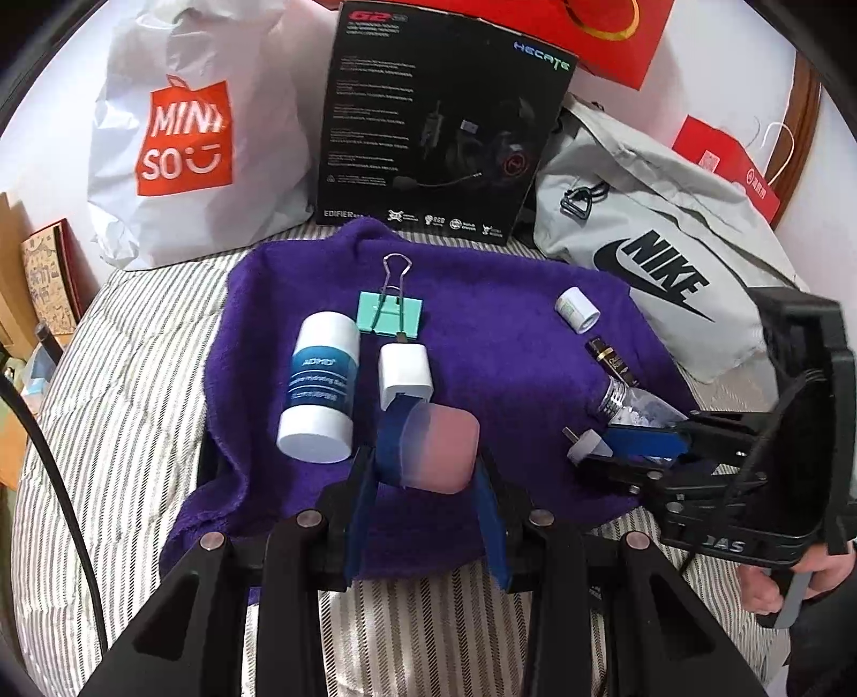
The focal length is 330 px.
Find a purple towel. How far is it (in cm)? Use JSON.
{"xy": [507, 361], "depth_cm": 22.7}
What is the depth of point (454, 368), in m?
0.214
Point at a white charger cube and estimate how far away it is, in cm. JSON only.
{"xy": [403, 364], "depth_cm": 17.4}
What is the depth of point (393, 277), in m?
0.241
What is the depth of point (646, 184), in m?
0.240
